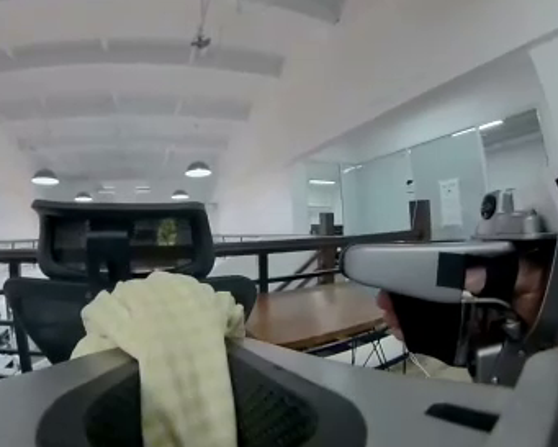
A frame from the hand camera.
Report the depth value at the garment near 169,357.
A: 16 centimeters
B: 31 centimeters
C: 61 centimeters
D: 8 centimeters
D
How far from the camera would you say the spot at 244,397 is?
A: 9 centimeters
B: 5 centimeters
A
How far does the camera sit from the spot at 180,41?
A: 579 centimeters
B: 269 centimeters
B
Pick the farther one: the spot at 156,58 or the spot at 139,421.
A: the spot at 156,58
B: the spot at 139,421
A
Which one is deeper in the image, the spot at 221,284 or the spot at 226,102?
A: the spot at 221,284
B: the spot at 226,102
B
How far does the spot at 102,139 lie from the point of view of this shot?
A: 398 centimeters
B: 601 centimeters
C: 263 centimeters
A
